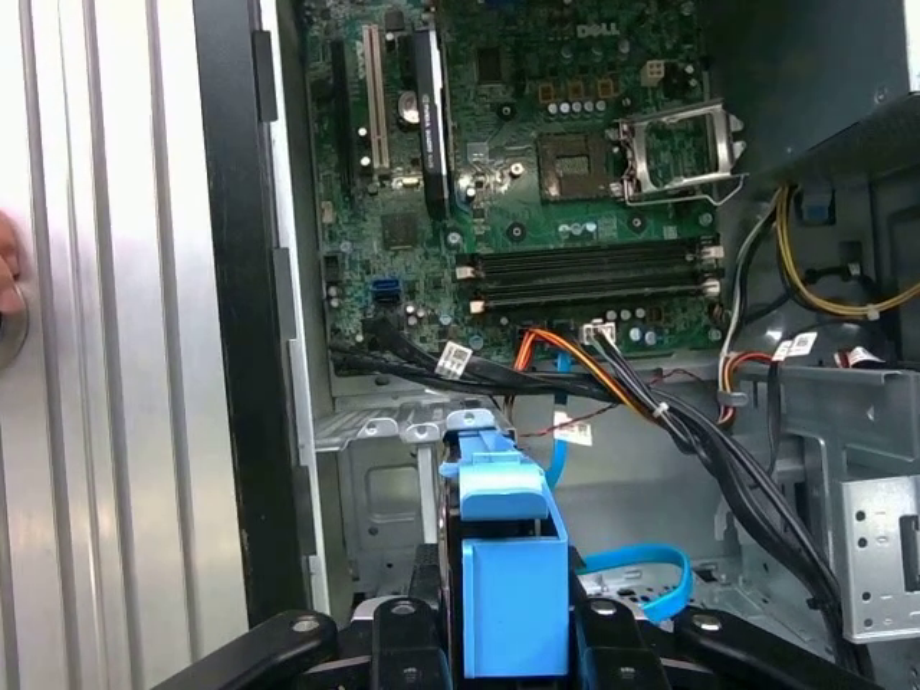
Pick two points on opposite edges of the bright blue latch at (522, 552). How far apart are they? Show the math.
Physical size ≈ 2.1 cm
Edges: (461, 559), (567, 547)
Size in pixels = sqrt((567 - 461)^2 + (559 - 547)^2) = 107 px
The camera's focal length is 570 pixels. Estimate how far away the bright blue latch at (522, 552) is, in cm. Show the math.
Depth = focal length * physical size / size in pixels = 570 * 2.1 / 107 = 11.2 cm
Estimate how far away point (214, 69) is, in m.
0.194
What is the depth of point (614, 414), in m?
0.377
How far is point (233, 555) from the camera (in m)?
0.374
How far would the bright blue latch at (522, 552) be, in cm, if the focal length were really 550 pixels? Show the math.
Depth = focal length * physical size / size in pixels = 550 * 2.1 / 107 = 10.8 cm
